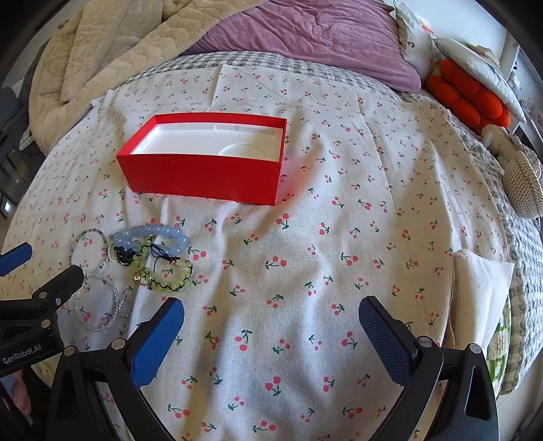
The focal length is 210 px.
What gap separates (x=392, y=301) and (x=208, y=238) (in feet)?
0.622

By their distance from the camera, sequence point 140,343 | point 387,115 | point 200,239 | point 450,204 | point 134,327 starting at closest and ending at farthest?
1. point 140,343
2. point 134,327
3. point 200,239
4. point 450,204
5. point 387,115

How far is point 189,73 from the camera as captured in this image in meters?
0.315

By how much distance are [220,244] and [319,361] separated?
0.449 ft

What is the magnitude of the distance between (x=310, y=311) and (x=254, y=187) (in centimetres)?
12.3

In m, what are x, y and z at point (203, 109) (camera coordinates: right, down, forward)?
(-0.117, -0.221, 0.295)

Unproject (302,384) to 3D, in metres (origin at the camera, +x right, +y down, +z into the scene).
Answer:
(0.024, 0.115, 0.135)

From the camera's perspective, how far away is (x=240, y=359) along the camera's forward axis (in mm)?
140

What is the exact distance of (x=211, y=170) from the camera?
0.181 m

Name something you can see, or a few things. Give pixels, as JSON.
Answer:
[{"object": "orange cushion", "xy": [467, 92]}]

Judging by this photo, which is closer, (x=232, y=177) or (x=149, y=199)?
(x=232, y=177)

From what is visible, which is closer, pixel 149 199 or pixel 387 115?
pixel 149 199

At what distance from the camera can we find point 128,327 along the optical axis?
0.464 ft

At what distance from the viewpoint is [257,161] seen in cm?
17.0

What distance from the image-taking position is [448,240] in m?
0.171

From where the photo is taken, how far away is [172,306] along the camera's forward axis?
0.094 meters

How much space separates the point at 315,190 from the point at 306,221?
0.126ft

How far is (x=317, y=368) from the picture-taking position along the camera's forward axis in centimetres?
14.2
